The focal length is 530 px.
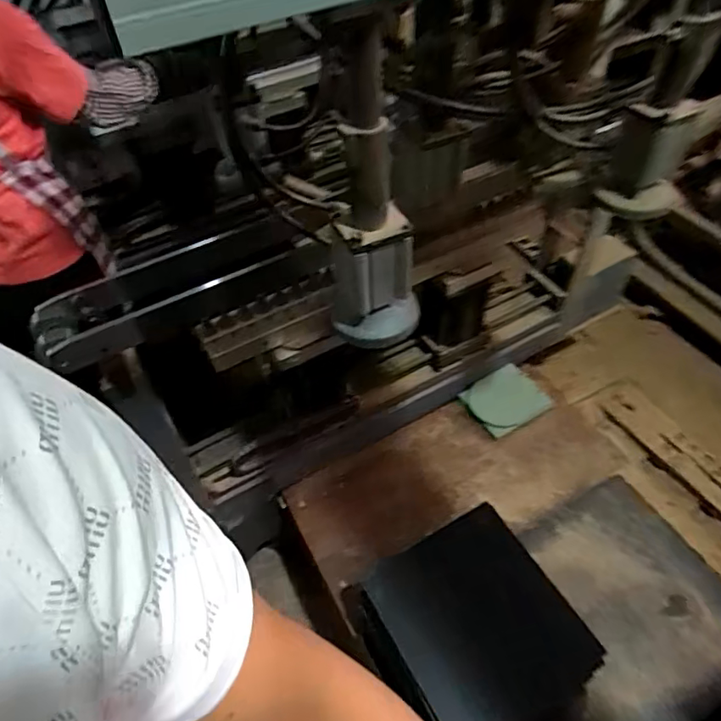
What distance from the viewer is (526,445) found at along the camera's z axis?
4.029 ft

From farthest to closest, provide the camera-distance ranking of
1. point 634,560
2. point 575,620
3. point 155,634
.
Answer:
point 634,560
point 575,620
point 155,634

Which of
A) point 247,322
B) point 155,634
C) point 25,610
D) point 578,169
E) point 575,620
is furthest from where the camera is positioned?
point 575,620

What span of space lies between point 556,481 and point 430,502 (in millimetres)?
276

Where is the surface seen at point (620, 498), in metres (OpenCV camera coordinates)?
(0.548, 0.289, 1.154)

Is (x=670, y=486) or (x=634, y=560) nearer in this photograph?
(x=634, y=560)

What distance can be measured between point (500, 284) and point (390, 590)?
751mm

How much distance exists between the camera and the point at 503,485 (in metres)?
1.183

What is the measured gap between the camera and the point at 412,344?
1.185 meters

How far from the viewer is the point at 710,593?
104.3cm

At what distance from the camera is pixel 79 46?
1.287m

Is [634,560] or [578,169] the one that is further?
[634,560]

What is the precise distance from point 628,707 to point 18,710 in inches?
40.82

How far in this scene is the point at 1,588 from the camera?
0.439ft

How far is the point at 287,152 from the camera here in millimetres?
785

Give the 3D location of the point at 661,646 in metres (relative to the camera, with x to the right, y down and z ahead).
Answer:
(0.529, 0.503, 0.976)

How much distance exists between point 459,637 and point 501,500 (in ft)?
0.999

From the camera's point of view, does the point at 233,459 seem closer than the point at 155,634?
No

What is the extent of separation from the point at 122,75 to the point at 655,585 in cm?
144.8

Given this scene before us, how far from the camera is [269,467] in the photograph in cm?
111.6

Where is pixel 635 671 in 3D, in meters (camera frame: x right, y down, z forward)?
(0.466, 0.526, 0.942)

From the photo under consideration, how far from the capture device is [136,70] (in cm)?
105.9

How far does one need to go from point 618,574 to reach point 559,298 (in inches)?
24.02
